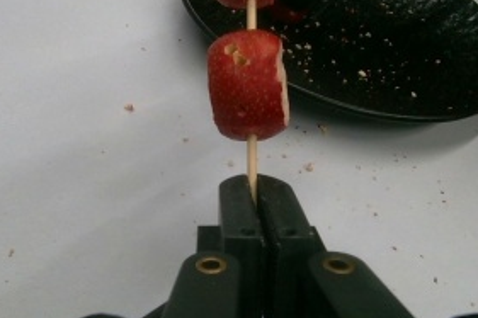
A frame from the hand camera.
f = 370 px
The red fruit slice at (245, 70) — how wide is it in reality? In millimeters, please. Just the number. 19
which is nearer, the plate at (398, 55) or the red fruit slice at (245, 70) red fruit slice
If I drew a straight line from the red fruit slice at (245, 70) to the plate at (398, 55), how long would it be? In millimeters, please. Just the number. 187
